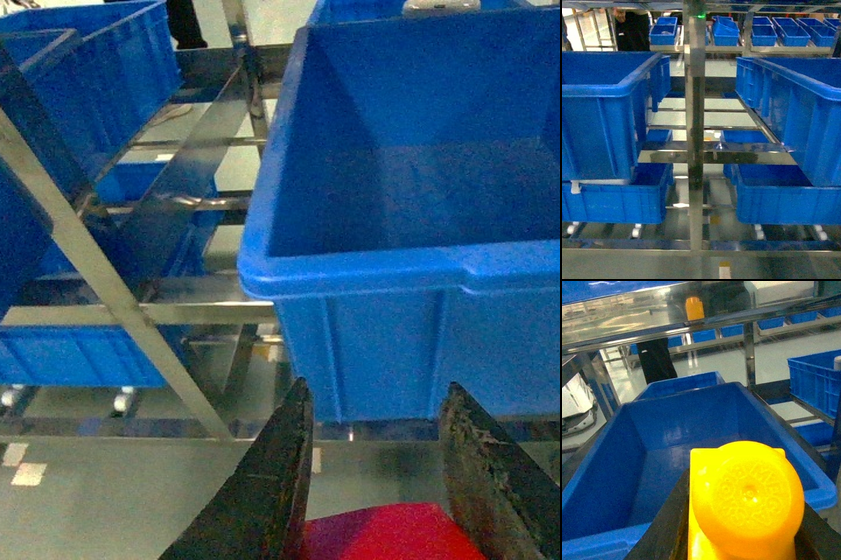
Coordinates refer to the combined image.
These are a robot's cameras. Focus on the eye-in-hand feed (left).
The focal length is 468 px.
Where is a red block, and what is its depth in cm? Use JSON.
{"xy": [387, 533], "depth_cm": 8.4}
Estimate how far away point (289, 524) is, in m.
0.08
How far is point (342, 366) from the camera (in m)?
0.30
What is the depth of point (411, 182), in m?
0.61
